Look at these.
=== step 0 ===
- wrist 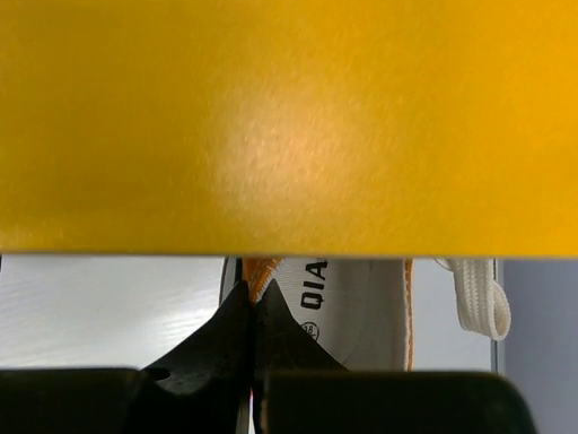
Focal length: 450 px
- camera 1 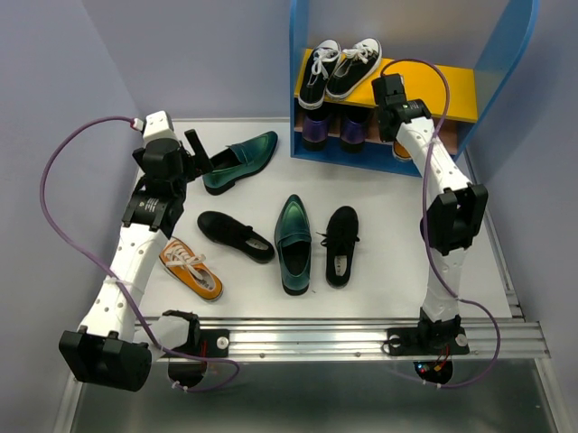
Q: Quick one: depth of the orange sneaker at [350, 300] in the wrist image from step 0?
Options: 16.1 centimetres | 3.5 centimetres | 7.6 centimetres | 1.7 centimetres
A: 16.1 centimetres
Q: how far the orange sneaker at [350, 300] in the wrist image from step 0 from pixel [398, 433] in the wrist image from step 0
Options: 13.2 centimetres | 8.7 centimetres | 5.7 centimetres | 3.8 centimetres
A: 13.2 centimetres
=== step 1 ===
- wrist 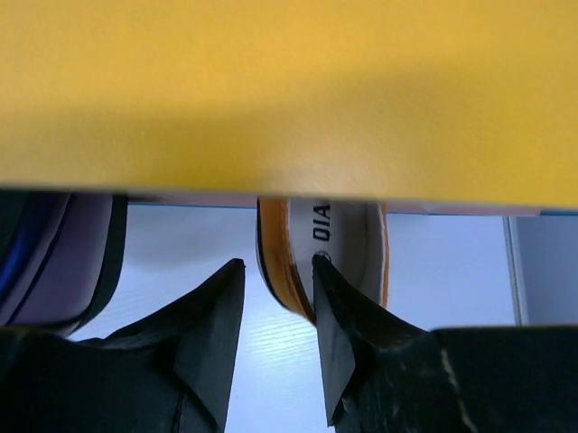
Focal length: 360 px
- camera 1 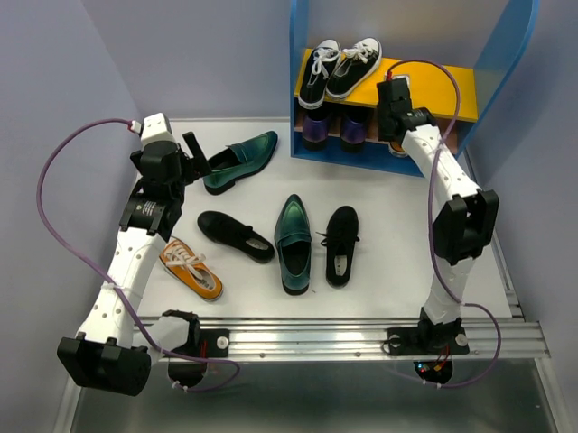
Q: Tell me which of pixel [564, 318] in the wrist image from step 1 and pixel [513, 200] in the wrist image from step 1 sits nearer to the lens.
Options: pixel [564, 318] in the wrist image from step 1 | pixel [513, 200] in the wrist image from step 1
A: pixel [513, 200] in the wrist image from step 1
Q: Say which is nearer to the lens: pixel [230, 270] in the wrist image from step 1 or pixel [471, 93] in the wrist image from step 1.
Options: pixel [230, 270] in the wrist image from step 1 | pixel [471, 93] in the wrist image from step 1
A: pixel [471, 93] in the wrist image from step 1
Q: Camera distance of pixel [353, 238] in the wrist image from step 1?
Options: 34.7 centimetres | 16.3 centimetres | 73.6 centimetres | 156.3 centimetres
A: 16.3 centimetres
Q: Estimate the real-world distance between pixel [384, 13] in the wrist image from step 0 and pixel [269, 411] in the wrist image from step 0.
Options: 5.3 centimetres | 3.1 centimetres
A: 5.3 centimetres
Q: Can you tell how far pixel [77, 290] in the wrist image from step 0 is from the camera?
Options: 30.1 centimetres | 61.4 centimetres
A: 30.1 centimetres
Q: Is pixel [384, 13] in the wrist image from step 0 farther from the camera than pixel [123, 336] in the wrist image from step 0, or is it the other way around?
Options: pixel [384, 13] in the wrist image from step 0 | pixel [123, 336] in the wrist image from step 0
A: pixel [123, 336] in the wrist image from step 0
